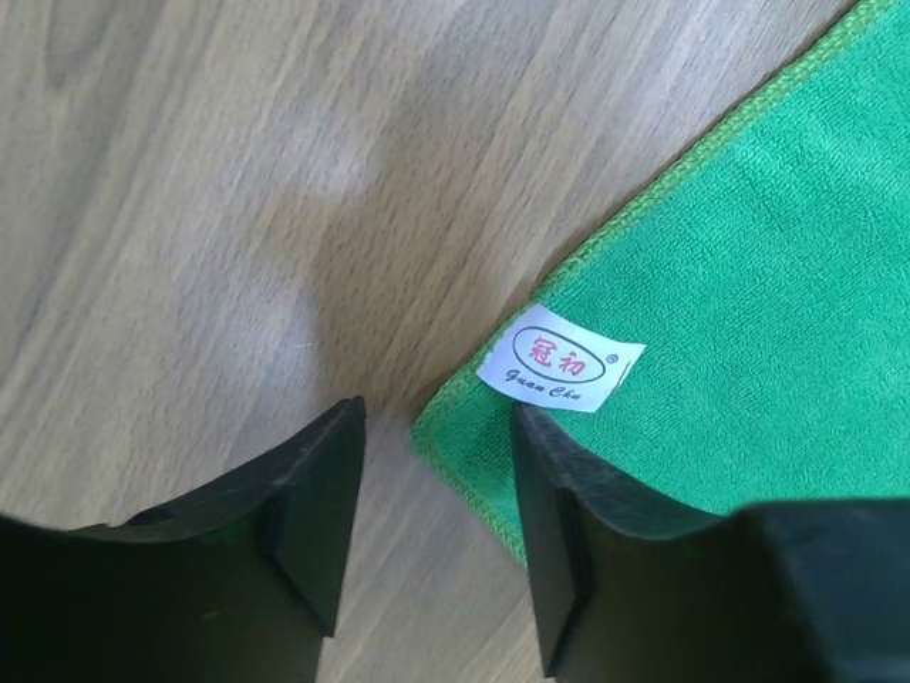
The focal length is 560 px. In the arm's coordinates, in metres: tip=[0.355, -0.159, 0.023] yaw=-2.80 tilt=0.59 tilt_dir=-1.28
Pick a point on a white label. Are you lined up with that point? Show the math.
White label: at (560, 357)
Spot straight below the gripper: (437, 403)
Error right in the picture ≈ 0.033 m
Error up in the picture ≈ 0.014 m
Picture right, in the arm's axes = (cos(yaw), sin(yaw)) = (cos(-2.80), sin(-2.80)) = (-0.942, -0.335)
Picture up, in the arm's axes = (-sin(yaw), cos(yaw)) = (0.335, -0.942)
Move = error right × picture right + error up × picture up = 0.033 × (-0.942, -0.335) + 0.014 × (0.335, -0.942) = (-0.026, -0.024) m
New position = tip + move = (0.355, -0.159) + (-0.026, -0.024) = (0.329, -0.183) m
Length of the move = √((-0.026)² + (-0.024)²) = 0.035 m
Lined up (within 0.02 m)? 0.035 ≥ 0.02, so no
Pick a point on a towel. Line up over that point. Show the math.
Towel: at (769, 313)
Spot straight below the gripper: (437, 403)
Error right in the picture ≈ 0.092 m
Error up in the picture ≈ 0.023 m
Picture right, in the arm's axes = (cos(yaw), sin(yaw)) = (cos(-2.80), sin(-2.80)) = (-0.942, -0.335)
Picture up, in the arm's axes = (-sin(yaw), cos(yaw)) = (0.335, -0.942)
Move = error right × picture right + error up × picture up = 0.092 × (-0.942, -0.335) + 0.023 × (0.335, -0.942) = (-0.079, -0.052) m
New position = tip + move = (0.355, -0.159) + (-0.079, -0.052) = (0.276, -0.211) m
Length of the move = √((-0.079)² + (-0.052)²) = 0.095 m
Lined up already (within 0.02 m)? 0.095 ≥ 0.02, so no
